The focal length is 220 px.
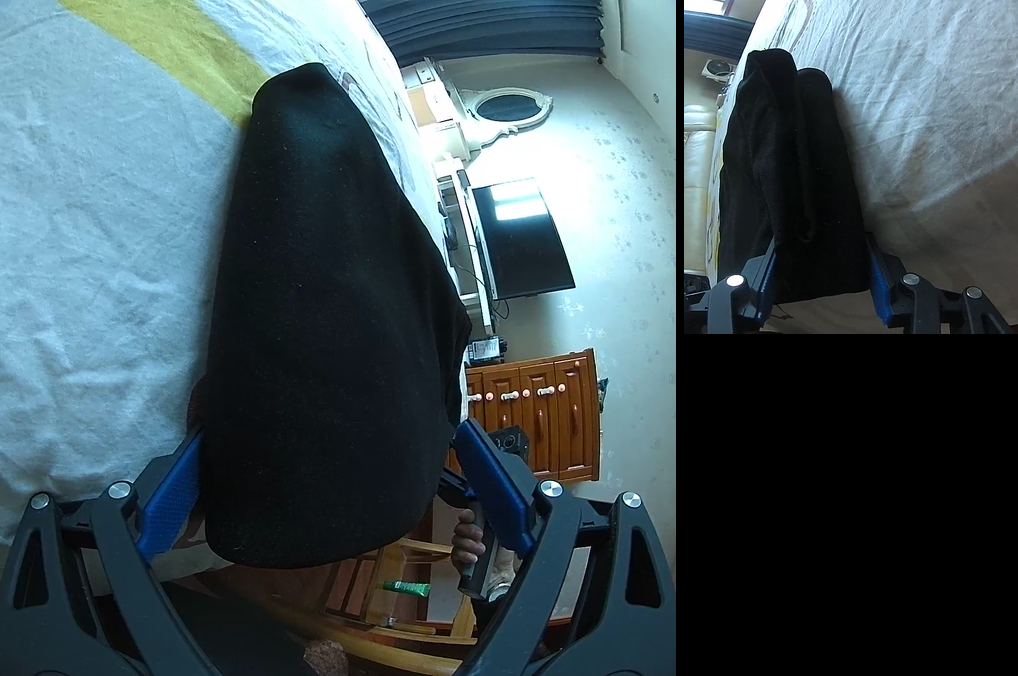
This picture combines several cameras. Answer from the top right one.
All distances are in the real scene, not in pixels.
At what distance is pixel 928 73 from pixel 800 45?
227mm

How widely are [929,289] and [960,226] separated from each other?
29mm

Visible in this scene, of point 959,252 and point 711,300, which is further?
point 959,252

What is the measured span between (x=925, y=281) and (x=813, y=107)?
0.393ft

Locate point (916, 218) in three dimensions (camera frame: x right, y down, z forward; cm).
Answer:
(3.1, 2.3, 9.5)

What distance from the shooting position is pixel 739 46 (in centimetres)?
248.7

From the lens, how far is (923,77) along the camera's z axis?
0.100m

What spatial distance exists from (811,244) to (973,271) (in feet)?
0.273

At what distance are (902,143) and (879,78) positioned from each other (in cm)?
4.8

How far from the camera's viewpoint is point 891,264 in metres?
0.090

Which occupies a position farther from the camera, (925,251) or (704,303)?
(925,251)

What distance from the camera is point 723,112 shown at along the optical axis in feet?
4.832

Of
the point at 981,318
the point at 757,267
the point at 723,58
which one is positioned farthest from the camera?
the point at 723,58

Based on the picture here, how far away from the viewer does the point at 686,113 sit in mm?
1614

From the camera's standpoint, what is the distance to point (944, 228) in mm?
86

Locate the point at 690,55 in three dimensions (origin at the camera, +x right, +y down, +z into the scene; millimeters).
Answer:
(-2305, -1751, 2248)

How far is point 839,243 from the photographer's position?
105mm

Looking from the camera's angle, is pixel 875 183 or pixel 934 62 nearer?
pixel 934 62

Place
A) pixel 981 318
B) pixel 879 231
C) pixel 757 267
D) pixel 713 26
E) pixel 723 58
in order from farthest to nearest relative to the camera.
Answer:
pixel 723 58 > pixel 713 26 > pixel 879 231 > pixel 757 267 > pixel 981 318

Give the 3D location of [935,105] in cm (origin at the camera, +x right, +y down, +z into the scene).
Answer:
(3.9, -2.9, 9.2)

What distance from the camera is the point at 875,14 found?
0.456 feet

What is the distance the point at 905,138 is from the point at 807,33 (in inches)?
9.26

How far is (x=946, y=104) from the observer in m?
0.088
